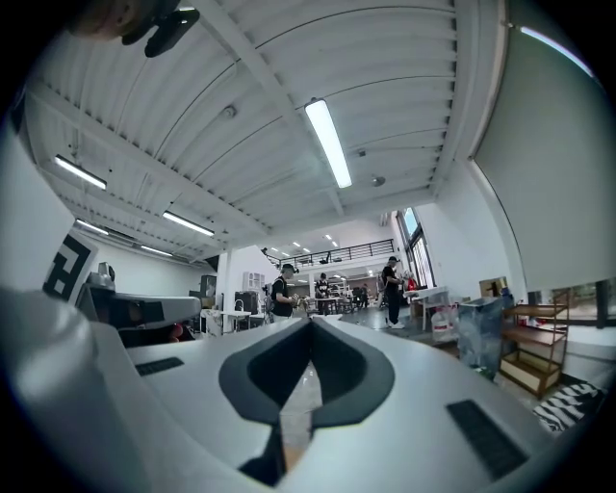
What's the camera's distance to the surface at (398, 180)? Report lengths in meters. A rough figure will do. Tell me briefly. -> The surface at (398, 180) is at a depth of 2.20 m.
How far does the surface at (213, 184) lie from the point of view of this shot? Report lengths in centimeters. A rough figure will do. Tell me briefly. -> From where the picture was taken, the surface at (213, 184) is about 197 cm away.
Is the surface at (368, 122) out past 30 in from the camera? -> yes
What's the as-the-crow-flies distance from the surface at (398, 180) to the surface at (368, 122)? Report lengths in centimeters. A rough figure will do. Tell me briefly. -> The 3D distance between the surface at (398, 180) and the surface at (368, 122) comes to 128 cm.
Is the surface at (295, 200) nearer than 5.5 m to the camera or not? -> yes
